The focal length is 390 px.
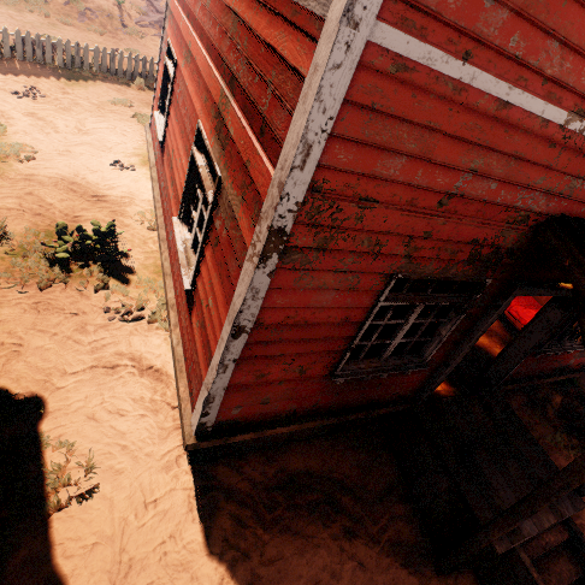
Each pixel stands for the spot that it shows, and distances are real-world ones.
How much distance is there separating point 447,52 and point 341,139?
2.62ft

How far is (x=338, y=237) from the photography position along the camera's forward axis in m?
2.93

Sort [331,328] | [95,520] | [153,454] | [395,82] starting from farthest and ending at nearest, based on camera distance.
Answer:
[153,454] > [95,520] > [331,328] > [395,82]

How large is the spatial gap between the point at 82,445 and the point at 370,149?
4.61 meters

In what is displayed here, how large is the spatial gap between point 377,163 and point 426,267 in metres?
1.40

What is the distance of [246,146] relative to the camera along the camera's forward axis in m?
3.10

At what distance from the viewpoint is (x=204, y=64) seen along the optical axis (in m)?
4.55

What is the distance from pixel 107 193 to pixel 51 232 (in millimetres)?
1776

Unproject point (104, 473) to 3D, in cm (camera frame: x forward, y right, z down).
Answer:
(471, -208, 199)

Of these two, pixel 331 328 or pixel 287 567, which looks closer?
pixel 331 328

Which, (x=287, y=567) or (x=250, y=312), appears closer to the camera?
(x=250, y=312)

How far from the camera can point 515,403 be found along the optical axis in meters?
7.40

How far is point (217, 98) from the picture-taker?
3955mm

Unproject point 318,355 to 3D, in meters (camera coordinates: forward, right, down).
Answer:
(4.04, 0.28, 0.63)

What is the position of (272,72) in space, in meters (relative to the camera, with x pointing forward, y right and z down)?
(2.66, -0.14, -1.59)

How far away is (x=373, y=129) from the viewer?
7.69 ft

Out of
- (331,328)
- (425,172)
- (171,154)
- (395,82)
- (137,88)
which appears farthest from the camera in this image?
(137,88)

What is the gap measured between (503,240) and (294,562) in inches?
165

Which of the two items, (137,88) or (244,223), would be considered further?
(137,88)

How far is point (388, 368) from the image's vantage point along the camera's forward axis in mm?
4666

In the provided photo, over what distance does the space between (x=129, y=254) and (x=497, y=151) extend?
6.50m

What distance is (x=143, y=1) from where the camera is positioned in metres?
18.2

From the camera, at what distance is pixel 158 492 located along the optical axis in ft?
15.5
